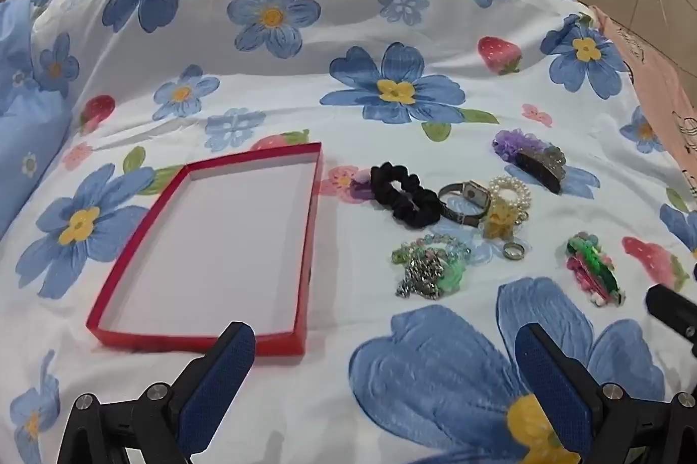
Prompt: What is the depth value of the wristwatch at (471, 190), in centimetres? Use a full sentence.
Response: In camera coordinates, the wristwatch at (471, 190) has a depth of 34.9cm.

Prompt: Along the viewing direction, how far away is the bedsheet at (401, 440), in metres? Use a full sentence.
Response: The distance from the camera to the bedsheet at (401, 440) is 0.151m.

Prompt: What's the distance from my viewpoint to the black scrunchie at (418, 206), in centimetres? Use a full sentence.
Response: From the lens, the black scrunchie at (418, 206) is about 32.8cm away.

